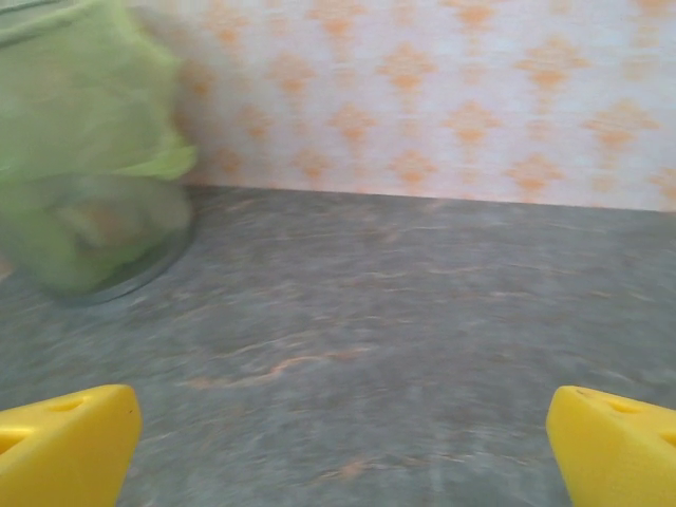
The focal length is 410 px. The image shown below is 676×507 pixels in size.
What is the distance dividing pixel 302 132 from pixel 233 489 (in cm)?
41.1

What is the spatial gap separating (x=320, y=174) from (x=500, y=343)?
0.335m

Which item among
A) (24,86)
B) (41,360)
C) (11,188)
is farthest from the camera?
(41,360)

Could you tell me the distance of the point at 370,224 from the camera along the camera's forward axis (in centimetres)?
51.3

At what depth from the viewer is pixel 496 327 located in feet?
1.224

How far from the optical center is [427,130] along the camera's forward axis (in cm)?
48.2

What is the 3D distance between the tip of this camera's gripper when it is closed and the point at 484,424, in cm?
26.3

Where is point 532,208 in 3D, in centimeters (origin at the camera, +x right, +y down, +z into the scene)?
(22.5, -4.9, 48.4)

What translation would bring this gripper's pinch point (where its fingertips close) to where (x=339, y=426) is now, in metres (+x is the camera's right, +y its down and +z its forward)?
(-0.003, 0.106, 0.237)

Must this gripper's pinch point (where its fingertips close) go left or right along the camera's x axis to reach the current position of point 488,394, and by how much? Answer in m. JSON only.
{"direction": "right", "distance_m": 0.117}

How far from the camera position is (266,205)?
0.584 m

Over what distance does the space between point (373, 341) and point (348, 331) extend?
0.028 metres

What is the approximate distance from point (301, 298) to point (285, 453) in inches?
6.31

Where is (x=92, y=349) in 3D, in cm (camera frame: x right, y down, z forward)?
(-26.6, 10.6, 43.6)

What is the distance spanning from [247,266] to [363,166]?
0.200 metres

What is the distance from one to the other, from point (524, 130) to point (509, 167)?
0.154ft

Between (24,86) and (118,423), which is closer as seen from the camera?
(118,423)

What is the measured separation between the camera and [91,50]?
0.349 meters

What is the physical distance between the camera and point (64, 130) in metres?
0.354

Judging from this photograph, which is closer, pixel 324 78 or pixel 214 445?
pixel 214 445

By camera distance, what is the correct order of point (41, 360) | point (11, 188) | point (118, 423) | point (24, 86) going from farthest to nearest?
1. point (41, 360)
2. point (11, 188)
3. point (24, 86)
4. point (118, 423)

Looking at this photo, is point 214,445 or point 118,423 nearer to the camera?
point 118,423

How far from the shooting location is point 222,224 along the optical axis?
0.566m

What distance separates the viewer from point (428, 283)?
426mm

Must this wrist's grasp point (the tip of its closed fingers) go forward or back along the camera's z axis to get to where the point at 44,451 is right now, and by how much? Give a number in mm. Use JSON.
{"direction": "back", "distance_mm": 27}

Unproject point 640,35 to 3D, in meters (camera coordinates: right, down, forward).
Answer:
(0.260, -0.187, 0.356)

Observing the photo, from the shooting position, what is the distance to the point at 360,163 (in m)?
0.545
